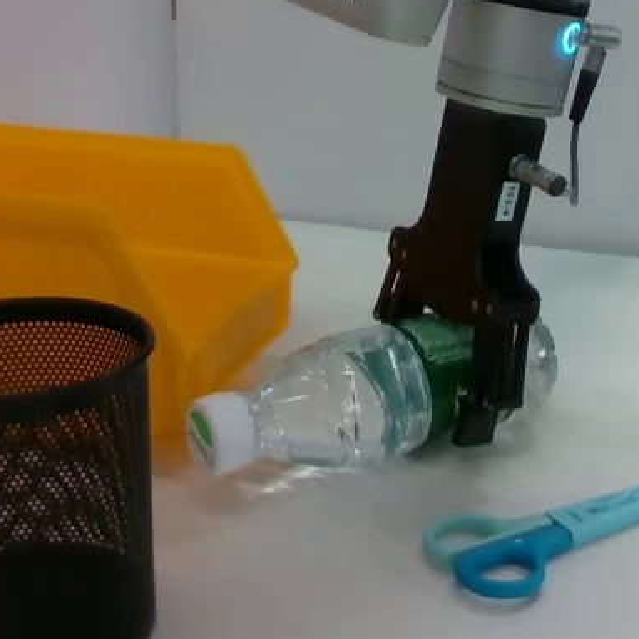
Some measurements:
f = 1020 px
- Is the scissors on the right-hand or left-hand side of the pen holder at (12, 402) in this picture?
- right
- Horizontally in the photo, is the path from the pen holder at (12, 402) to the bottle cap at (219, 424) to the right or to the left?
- right
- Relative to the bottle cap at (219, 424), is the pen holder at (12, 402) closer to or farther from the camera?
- closer
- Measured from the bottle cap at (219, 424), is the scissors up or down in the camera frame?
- down
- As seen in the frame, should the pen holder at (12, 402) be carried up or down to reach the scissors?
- down
